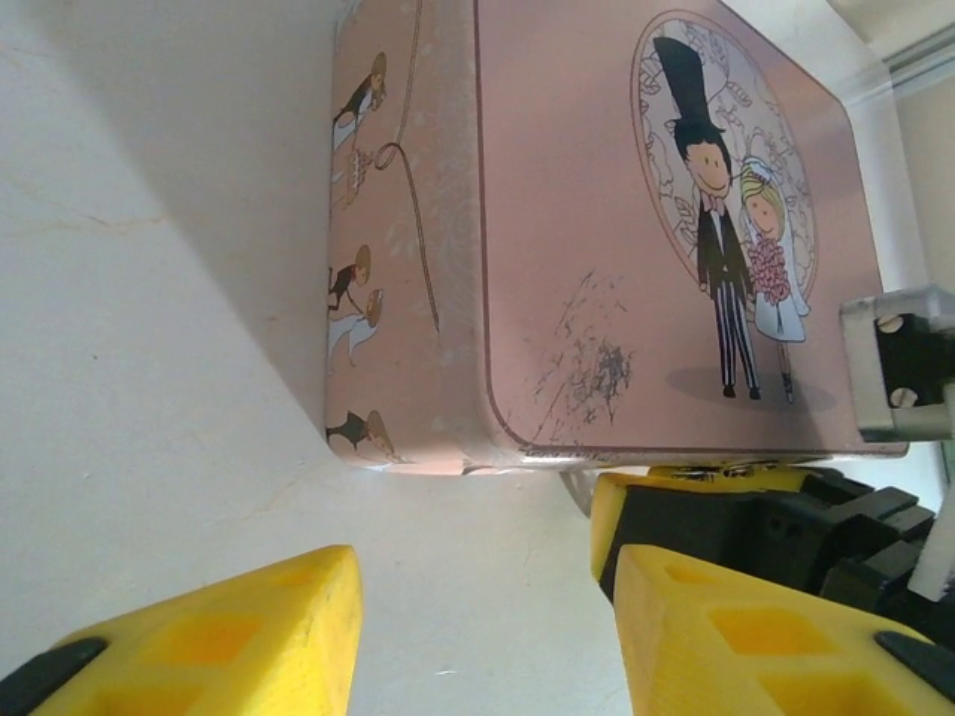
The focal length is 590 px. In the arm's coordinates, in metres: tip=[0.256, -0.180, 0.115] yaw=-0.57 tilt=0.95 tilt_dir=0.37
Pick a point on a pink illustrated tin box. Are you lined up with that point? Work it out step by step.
Pink illustrated tin box: pixel (597, 269)
Spot straight below the gripper: (269, 551)
Error right in the image ≈ 0.050 m
Error up in the image ≈ 0.071 m
Image right, in the arm's axes = (cos(yaw), sin(yaw)) = (cos(-0.57), sin(-0.57)) = (0.842, -0.540)
Image up, in the arm's axes = (-sin(yaw), cos(yaw)) = (0.540, 0.842)
Move = error right · image right + error up · image up = 0.050 · (0.842, -0.540) + 0.071 · (0.540, 0.842) = (0.080, 0.033) m
Goal = tip + move = (0.256, -0.180) + (0.080, 0.033) = (0.336, -0.147) m
Length of the move = √(0.080² + 0.033²) = 0.087 m
Lined up (within 0.02 m)? 0.087 ≥ 0.02, so no
